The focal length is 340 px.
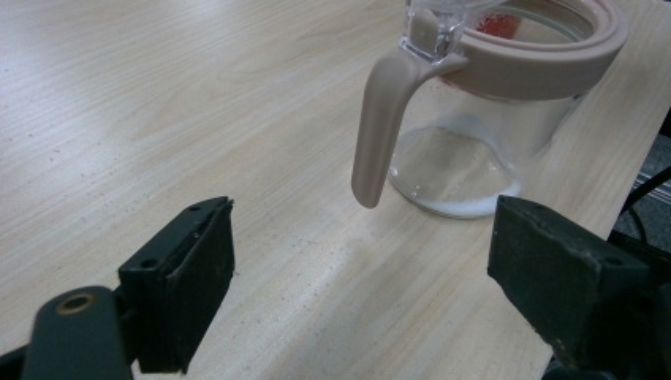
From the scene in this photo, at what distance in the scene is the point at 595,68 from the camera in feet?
0.372

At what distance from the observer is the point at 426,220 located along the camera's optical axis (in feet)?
0.591

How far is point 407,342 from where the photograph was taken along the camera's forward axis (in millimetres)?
141

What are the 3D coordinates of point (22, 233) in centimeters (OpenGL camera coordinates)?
(-15.3, -2.1, -16.7)

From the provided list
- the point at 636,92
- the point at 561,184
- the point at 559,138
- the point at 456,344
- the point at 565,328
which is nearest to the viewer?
the point at 565,328

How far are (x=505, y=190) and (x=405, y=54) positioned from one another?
11.2 cm

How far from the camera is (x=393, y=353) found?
0.138m

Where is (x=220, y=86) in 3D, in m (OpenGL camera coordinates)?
(-0.083, 0.075, -0.249)

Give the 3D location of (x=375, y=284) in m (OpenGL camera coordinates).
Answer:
(0.018, -0.043, -0.157)

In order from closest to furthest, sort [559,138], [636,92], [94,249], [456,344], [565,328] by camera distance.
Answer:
[565,328]
[456,344]
[94,249]
[559,138]
[636,92]

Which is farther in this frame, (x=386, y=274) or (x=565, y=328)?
(x=386, y=274)

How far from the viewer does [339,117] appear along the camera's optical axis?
23.0 cm

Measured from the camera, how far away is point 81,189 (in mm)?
185

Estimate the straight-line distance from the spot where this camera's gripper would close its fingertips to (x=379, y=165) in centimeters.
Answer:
3.1

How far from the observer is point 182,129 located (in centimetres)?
21.8

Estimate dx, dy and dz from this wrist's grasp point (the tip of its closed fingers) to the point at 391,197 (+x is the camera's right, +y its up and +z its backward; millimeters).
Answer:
(21, 4, -76)

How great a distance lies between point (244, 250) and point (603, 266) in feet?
0.460

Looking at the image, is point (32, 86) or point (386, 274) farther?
point (32, 86)

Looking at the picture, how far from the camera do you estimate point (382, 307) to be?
15.0 cm

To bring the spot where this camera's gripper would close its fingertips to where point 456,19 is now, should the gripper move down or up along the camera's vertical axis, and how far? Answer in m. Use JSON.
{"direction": "up", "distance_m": 0.063}

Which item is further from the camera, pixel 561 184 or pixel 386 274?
pixel 561 184

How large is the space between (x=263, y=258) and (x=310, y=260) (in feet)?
0.074

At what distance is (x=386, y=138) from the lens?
12.8 cm

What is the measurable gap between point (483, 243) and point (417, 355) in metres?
0.067

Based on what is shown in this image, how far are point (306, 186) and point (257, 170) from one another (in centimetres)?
3.1

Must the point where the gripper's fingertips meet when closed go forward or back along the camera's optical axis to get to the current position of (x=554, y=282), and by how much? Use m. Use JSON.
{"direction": "back", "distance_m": 0.042}

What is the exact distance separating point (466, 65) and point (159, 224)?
15.7cm
